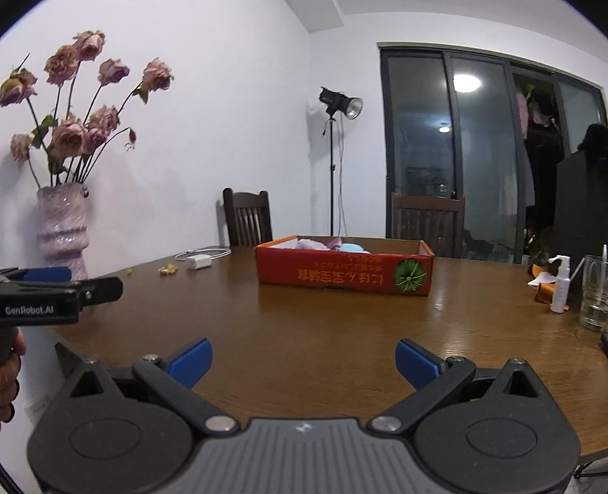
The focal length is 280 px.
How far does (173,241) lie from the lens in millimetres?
912

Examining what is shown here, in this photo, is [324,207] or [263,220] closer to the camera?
[263,220]

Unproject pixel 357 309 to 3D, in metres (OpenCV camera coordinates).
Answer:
(0.076, 0.052, 0.411)

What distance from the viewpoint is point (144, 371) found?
7.3 cm

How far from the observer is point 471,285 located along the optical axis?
514 mm

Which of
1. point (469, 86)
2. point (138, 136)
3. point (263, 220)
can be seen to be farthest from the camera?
point (469, 86)

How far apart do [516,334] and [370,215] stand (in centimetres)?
192.8

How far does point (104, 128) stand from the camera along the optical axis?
1.319ft

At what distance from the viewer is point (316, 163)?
2144 mm

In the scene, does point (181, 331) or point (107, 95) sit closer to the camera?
point (181, 331)

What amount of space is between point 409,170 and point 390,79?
0.828 meters

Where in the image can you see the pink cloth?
[312, 244]

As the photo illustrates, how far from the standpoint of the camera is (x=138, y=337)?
310 millimetres

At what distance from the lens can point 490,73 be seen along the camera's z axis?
1535 mm

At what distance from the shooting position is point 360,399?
21.3 cm

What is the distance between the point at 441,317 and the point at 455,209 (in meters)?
1.143

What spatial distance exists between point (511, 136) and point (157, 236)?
253.8 cm

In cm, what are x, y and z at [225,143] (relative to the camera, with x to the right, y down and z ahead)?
(-35.3, -58.1, 112.0)
